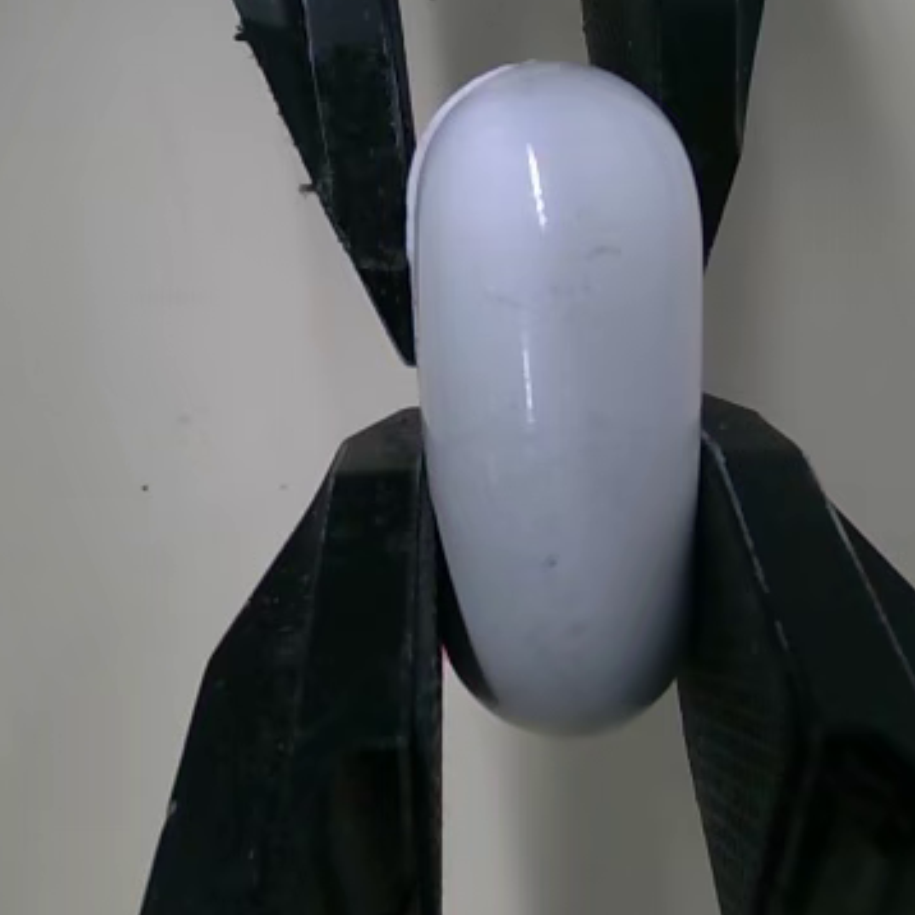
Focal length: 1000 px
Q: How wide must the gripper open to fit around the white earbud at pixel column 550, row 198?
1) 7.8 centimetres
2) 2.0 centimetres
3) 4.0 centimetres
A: 2) 2.0 centimetres
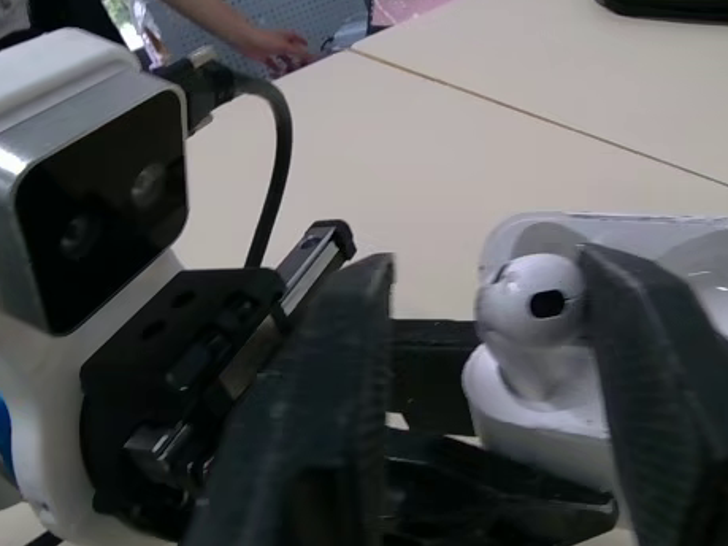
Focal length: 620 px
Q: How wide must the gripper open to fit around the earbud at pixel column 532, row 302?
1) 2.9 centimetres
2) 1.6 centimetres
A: 2) 1.6 centimetres
